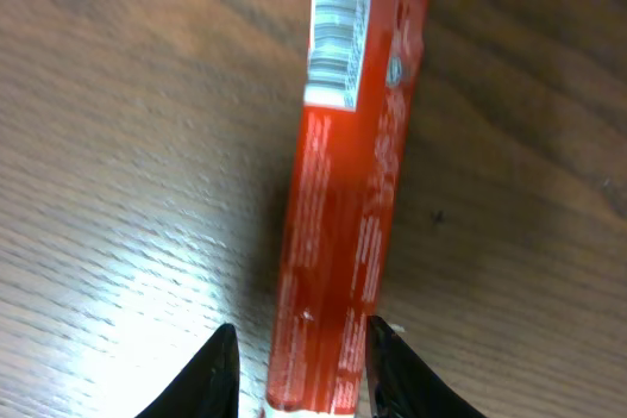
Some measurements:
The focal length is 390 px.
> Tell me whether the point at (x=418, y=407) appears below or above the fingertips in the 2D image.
The point at (x=418, y=407) appears below the fingertips in the 2D image.
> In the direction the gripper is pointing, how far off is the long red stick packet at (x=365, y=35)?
The axial distance from the jaws to the long red stick packet at (x=365, y=35) is 2.8cm.
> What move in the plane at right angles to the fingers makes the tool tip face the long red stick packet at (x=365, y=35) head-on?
Aligning the claw with the long red stick packet at (x=365, y=35) in the gripper's frame takes 1.7cm right and 7.1cm up.
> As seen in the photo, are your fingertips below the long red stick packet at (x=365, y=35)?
Yes.
